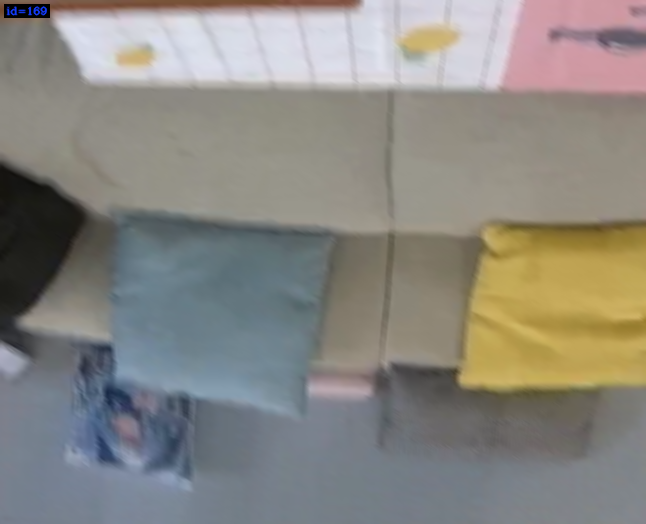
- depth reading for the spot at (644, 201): 3.5 feet
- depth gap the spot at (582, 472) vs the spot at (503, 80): 2.7 feet
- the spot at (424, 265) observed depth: 4.7 feet
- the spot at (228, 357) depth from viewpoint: 4.6 feet
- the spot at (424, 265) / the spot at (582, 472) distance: 2.3 feet
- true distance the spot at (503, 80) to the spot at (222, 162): 1.5 feet
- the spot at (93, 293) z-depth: 4.8 feet
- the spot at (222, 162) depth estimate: 3.3 feet
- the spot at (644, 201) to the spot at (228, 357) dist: 2.8 feet
